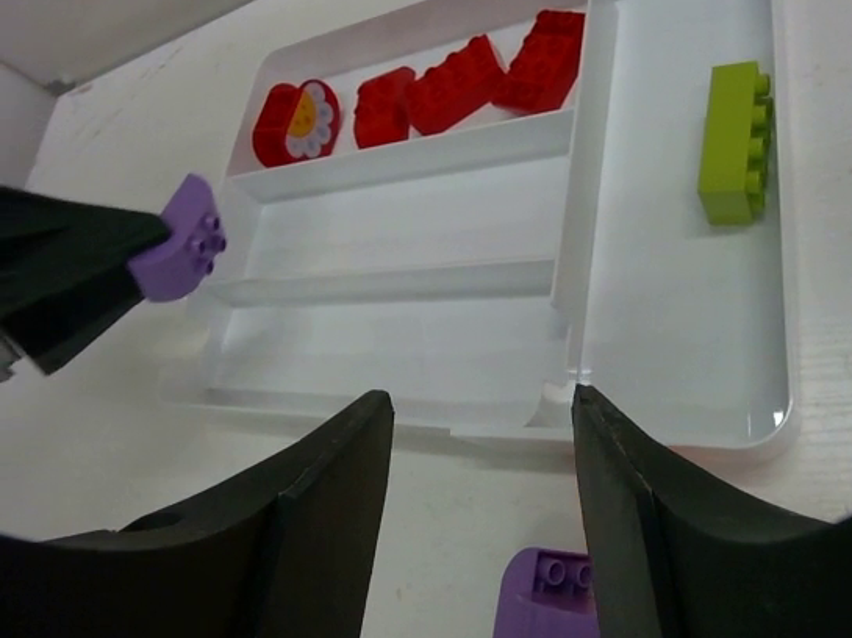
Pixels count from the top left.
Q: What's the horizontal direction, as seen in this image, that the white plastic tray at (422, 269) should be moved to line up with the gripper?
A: Right
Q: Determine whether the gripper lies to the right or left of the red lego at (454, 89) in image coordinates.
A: Right
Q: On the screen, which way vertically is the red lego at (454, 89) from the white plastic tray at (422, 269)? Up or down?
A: Up
